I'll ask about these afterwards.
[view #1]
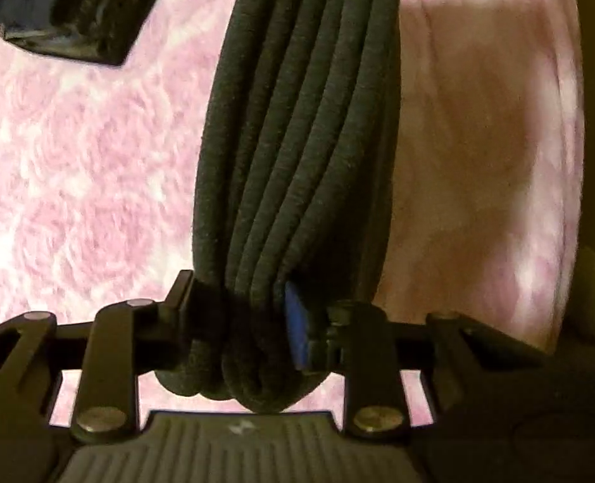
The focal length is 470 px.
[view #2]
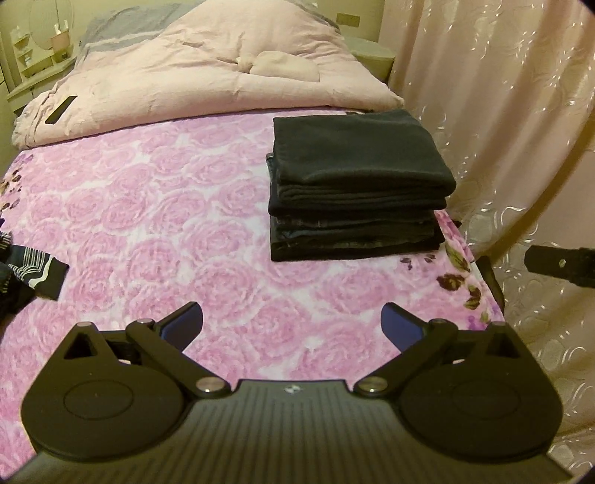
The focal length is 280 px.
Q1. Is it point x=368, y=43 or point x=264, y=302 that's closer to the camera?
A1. point x=264, y=302

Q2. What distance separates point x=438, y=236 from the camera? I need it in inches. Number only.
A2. 19.8

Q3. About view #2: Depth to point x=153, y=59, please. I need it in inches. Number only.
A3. 30.6

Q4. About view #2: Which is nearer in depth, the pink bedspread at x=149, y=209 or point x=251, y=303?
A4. point x=251, y=303

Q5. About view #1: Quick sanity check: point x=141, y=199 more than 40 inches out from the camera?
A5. no

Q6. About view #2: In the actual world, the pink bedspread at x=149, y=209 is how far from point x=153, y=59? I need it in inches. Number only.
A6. 27.8

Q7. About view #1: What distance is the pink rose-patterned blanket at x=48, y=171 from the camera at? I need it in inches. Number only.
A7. 20.5

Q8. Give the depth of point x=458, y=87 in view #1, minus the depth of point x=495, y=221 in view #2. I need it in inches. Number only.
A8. -19.8

